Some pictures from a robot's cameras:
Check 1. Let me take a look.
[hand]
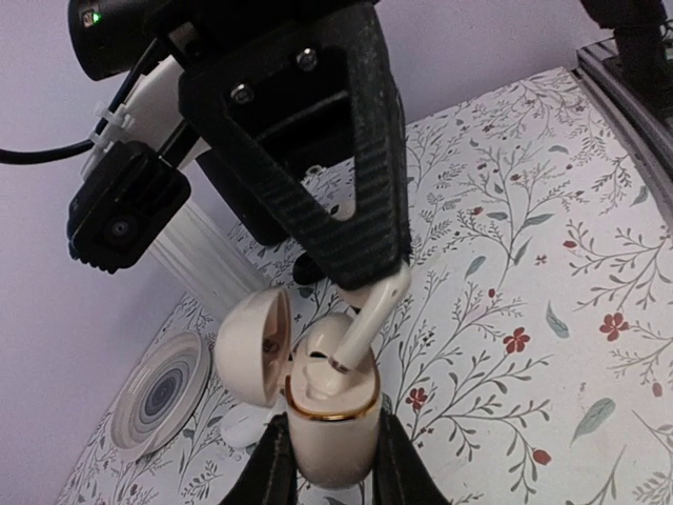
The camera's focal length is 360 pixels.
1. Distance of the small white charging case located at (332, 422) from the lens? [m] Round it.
0.07 meters
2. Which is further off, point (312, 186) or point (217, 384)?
Point (312, 186)
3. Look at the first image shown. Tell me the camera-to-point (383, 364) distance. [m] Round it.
0.25 meters
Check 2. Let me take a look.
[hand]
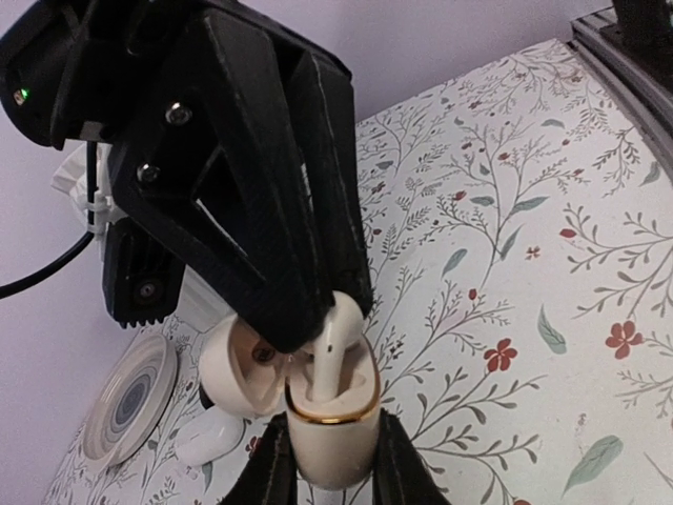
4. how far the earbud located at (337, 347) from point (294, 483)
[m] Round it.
0.03 meters
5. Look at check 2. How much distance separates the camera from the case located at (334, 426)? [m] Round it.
0.07 meters
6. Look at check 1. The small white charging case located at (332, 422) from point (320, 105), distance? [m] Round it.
0.09 meters
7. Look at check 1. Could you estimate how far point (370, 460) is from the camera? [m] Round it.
0.07 meters
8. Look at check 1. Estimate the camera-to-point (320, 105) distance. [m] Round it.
0.10 meters
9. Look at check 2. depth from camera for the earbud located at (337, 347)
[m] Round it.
0.07 meters
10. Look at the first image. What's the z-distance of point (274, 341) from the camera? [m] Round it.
0.08 meters
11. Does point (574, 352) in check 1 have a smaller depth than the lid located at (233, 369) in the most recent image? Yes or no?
No
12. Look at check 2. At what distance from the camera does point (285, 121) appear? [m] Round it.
0.08 meters
